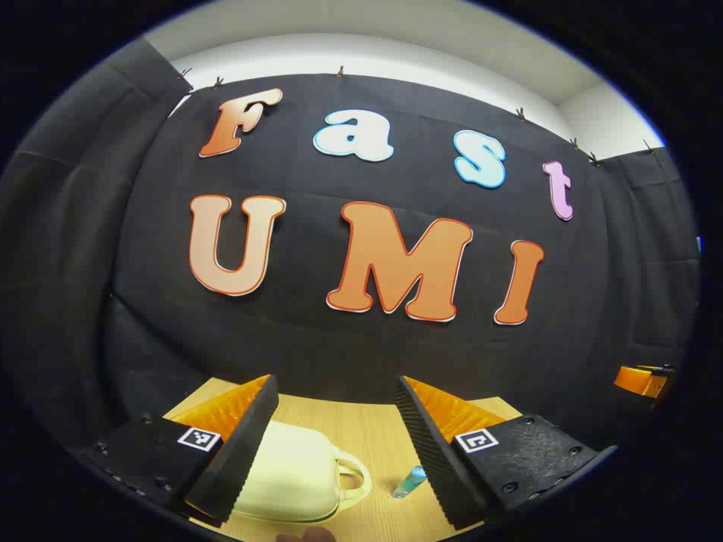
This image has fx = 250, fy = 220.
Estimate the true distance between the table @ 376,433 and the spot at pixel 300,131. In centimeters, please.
104.2 cm
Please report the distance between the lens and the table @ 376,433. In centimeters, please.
52.7 cm
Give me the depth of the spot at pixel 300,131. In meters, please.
0.621 m
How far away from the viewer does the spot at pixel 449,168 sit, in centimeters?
63.7 cm
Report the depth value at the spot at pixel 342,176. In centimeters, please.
62.6 cm
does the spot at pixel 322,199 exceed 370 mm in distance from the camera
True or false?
True
